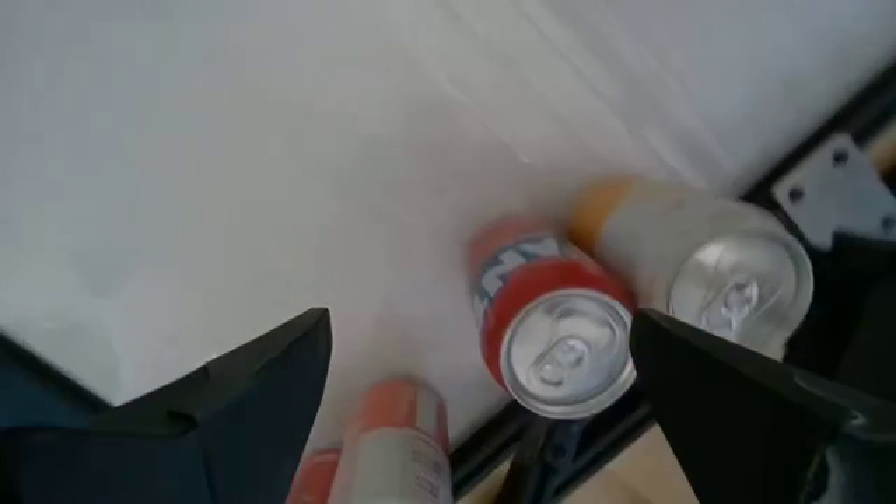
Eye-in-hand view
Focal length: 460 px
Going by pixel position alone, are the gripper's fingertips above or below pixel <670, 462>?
In the image, the gripper's fingertips are above pixel <670, 462>.
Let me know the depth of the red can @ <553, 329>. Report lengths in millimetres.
It's roughly 182 mm from the lens.
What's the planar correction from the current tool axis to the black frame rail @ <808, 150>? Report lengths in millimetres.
Roughly 214 mm right and 15 mm up.
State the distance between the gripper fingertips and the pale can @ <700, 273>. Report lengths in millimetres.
The gap is 109 mm.
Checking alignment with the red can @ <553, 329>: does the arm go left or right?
Right, judging by the image.
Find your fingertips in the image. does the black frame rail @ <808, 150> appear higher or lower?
The black frame rail @ <808, 150> is higher in the image.
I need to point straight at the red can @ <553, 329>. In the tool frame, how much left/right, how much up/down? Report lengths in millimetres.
It's 32 mm right and 38 mm down in the gripper's frame.
